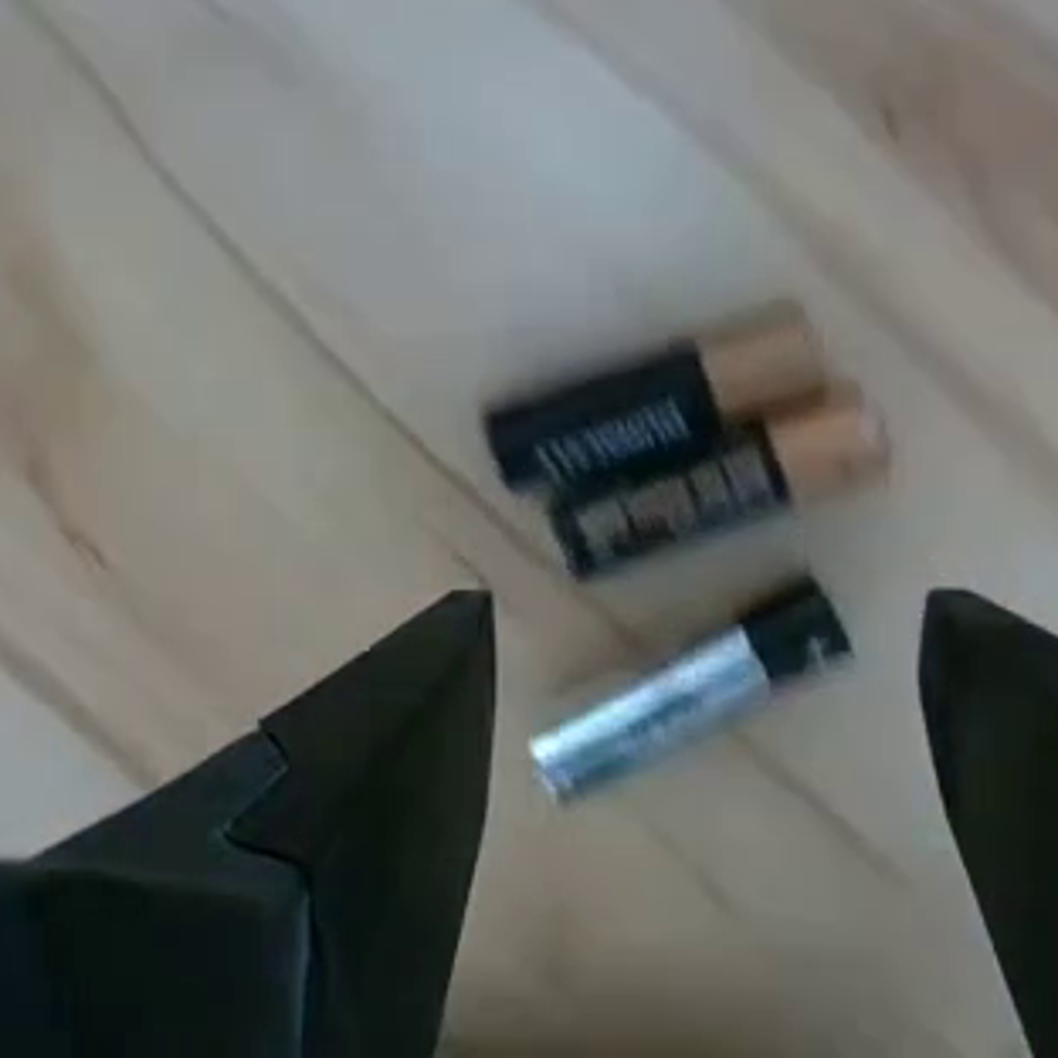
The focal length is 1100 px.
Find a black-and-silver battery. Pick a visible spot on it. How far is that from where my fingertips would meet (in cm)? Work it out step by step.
Where the fingertips would meet: at (711, 639), depth ≈ 10.9 cm
Black-and-silver battery: at (785, 639), depth ≈ 16.3 cm
Forward = object depth - fingertip depth = 16.3 - 10.9 = 5.4 cm
Right of the fingertips ≈ 1.6 cm
Down from the fingertips ≈ 0.9 cm
Distance = √(forward² + right² + down²) = √(5.4² + 1.6² + 0.9²) = 5.7 cm
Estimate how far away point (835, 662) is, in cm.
16.6
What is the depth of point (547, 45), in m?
0.161
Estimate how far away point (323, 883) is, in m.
0.061
